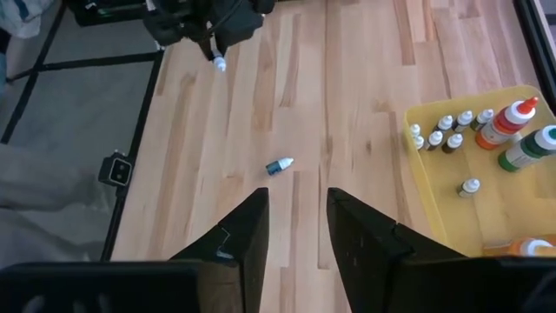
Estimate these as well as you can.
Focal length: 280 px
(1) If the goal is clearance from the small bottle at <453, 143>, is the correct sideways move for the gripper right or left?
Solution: left
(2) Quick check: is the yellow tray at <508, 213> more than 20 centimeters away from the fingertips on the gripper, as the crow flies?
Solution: Yes.
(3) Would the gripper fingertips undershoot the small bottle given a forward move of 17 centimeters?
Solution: Yes.
